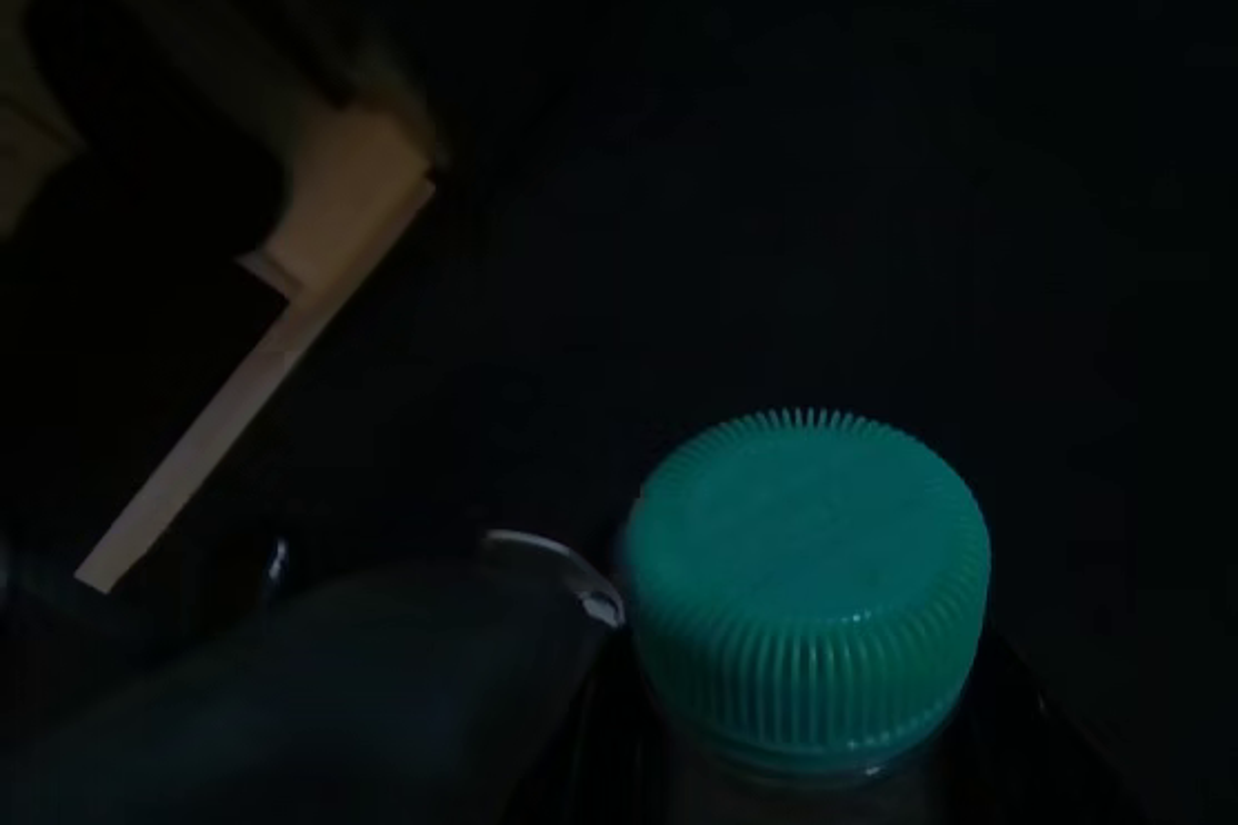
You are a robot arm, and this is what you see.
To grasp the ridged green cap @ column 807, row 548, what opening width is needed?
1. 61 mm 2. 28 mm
2.
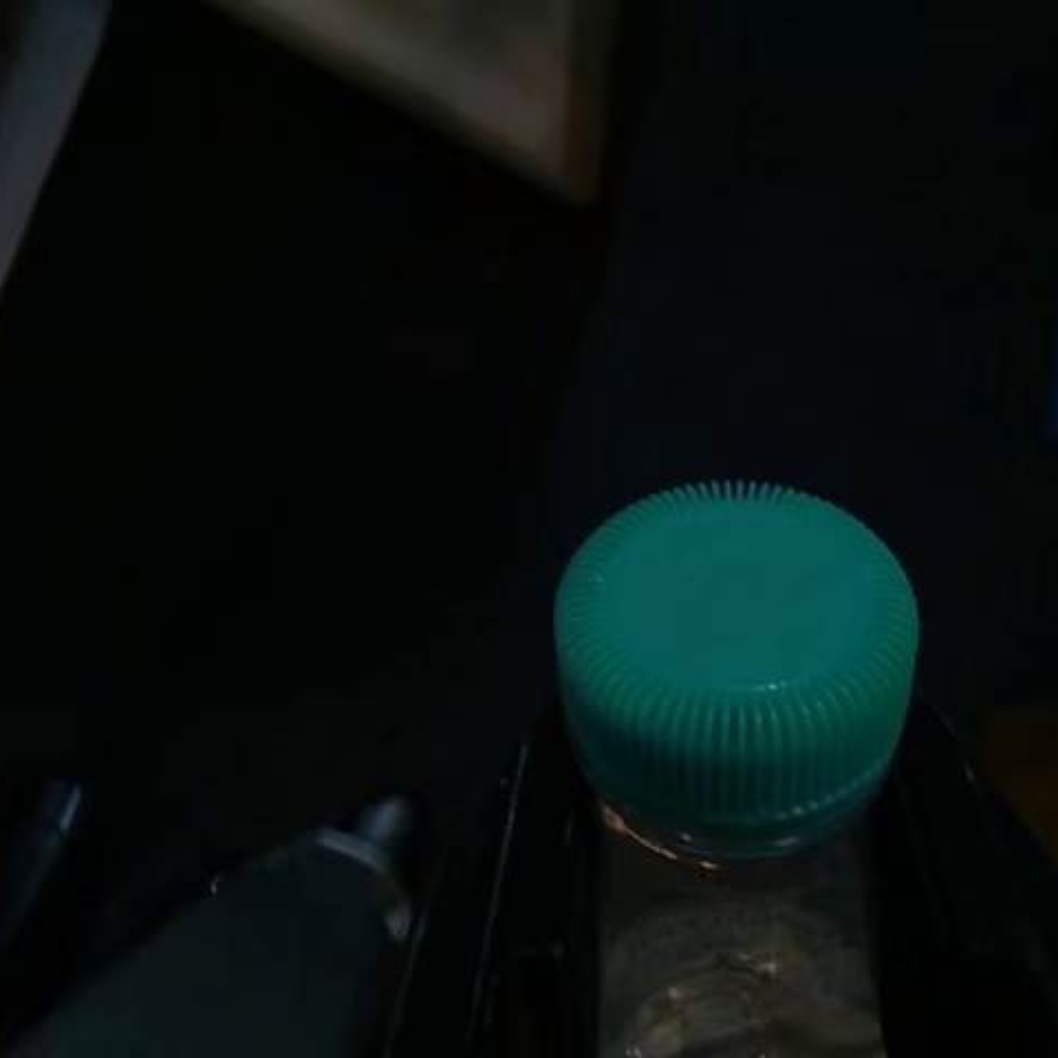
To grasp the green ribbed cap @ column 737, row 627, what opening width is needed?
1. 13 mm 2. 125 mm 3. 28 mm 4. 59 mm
3.
